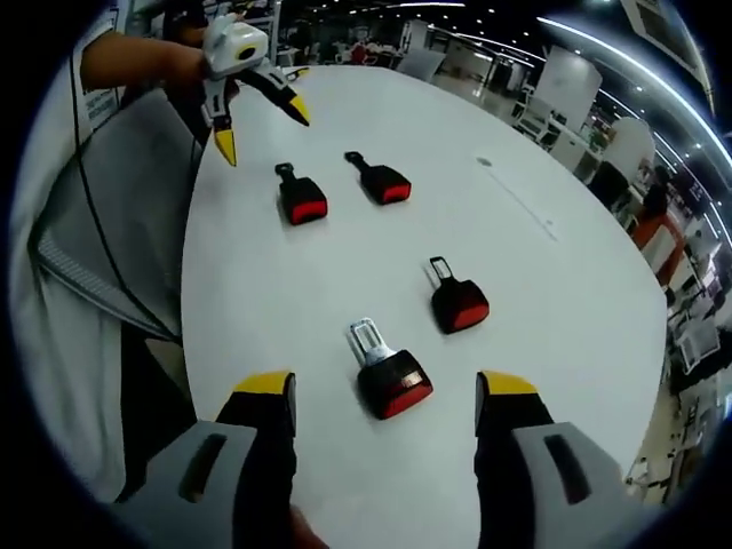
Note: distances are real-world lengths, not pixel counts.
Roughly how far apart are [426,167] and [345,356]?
1.321 ft

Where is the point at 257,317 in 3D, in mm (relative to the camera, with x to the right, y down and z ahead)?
(-112, 45, 218)

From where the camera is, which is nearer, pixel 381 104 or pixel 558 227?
pixel 558 227

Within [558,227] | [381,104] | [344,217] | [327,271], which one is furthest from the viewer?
[381,104]

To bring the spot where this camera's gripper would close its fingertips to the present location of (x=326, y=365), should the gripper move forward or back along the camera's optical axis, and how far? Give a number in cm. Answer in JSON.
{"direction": "forward", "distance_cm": 7.9}

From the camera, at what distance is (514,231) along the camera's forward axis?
38.6 centimetres

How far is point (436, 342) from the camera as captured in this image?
0.235 m

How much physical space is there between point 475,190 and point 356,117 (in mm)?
380

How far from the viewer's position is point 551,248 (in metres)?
0.388

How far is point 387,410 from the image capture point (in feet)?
0.563

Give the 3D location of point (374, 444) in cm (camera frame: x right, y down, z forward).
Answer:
(0.2, 14.6, 16.8)

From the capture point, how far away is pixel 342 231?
0.305 metres

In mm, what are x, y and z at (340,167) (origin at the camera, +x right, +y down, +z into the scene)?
(-56, -186, 401)

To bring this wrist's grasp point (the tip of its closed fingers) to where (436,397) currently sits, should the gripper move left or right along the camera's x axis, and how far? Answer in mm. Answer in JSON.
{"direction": "right", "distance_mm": 57}

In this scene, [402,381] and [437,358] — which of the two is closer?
[402,381]

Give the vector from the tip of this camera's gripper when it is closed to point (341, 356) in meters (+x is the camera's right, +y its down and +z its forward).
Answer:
(-0.032, 0.015, 0.087)

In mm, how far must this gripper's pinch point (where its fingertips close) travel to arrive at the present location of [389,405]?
64

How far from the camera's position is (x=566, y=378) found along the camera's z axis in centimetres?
22.7

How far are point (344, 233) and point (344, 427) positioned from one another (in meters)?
0.221

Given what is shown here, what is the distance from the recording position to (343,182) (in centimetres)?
37.2

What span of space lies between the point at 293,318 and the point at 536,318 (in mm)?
312

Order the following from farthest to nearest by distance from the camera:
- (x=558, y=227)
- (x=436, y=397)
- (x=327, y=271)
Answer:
1. (x=558, y=227)
2. (x=327, y=271)
3. (x=436, y=397)

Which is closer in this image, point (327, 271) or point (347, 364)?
point (347, 364)

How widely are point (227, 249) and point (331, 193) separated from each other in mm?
173

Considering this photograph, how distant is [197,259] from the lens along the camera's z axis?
0.242 meters

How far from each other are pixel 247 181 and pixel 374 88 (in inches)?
31.81

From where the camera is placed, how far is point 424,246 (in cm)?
31.5
